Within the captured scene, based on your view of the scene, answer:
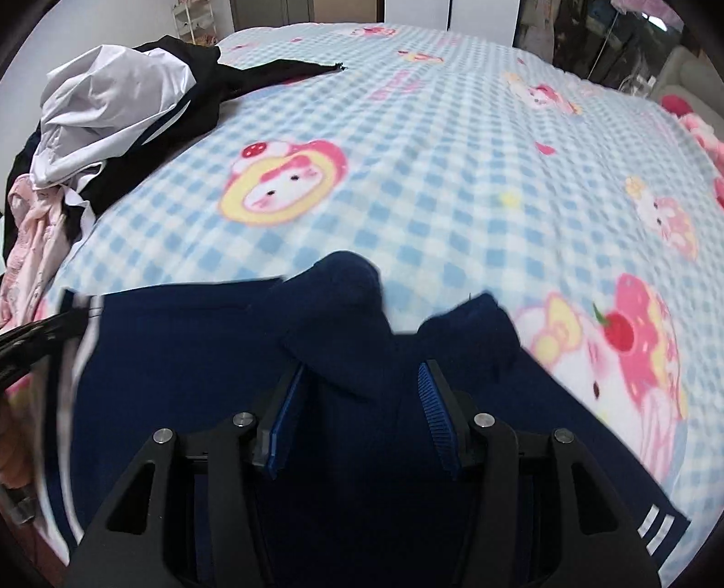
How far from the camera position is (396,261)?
0.527ft

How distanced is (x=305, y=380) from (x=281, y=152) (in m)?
0.21

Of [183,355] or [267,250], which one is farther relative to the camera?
[267,250]

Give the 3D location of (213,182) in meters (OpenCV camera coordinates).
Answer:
(-0.130, -0.098, 0.208)

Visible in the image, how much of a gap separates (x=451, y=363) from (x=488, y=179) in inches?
6.65

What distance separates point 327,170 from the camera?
20.7 cm

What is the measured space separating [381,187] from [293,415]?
166mm

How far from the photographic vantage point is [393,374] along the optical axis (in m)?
0.12

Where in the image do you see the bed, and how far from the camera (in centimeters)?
(431,189), 19.9 centimeters

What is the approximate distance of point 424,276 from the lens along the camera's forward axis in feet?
0.51

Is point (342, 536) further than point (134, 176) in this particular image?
No

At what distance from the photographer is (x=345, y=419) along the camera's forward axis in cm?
11.2

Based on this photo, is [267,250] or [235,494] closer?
[235,494]

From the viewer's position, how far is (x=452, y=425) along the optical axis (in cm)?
7.4

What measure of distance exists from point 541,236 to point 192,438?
0.744ft

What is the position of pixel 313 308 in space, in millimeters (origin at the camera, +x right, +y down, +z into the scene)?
(-22, 7, 129)

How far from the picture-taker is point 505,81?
1.285ft

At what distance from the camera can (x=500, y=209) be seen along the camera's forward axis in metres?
0.19
